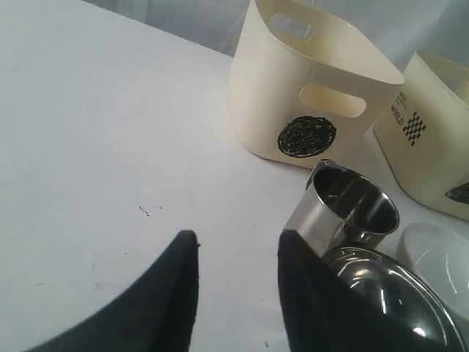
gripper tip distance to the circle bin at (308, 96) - 0.319m
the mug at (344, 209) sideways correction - 0.109m right
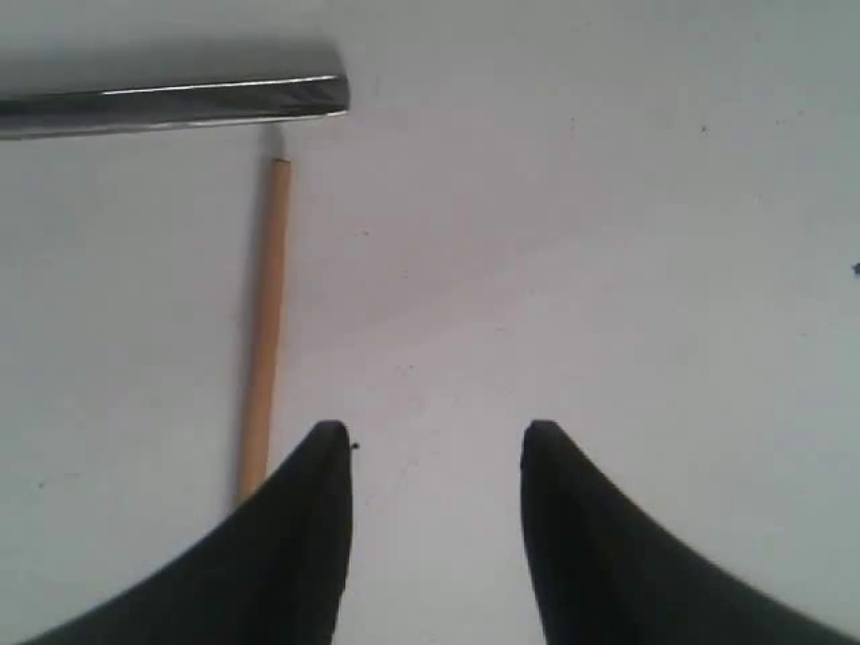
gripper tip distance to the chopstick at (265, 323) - 0.073m
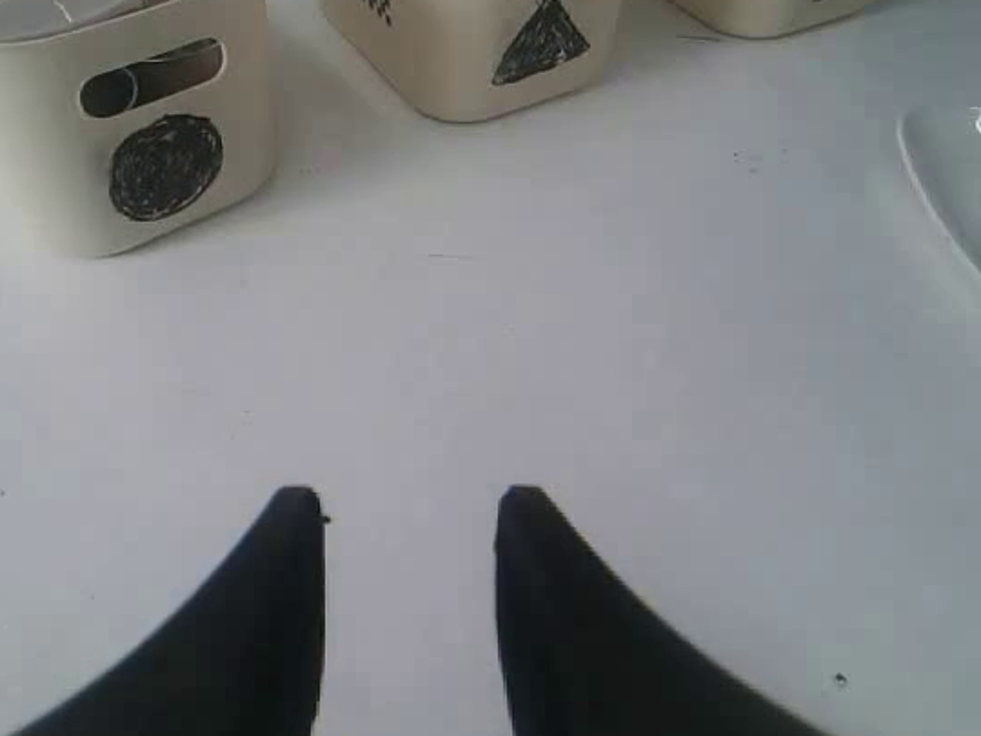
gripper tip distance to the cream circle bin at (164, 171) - 0.403m
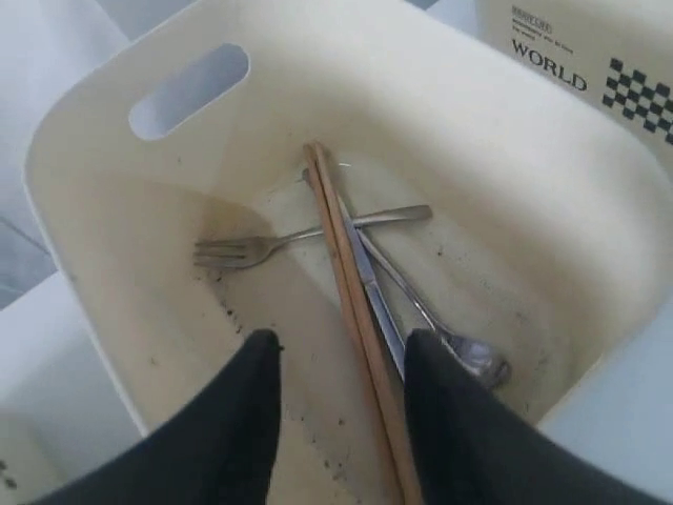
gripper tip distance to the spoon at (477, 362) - 0.177m
